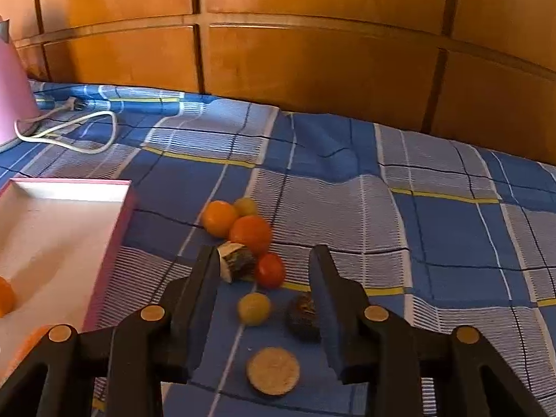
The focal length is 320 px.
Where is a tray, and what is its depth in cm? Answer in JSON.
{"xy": [49, 235], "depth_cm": 28.2}
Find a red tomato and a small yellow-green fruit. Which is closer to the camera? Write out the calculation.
Red tomato: at (269, 272), depth ≈ 25.2 cm
Small yellow-green fruit: at (254, 307), depth ≈ 22.4 cm
Compare the depths: 22.4 < 25.2
Closer: small yellow-green fruit
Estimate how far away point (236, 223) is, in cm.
28.2
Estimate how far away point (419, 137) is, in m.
0.441
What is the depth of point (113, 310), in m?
0.226
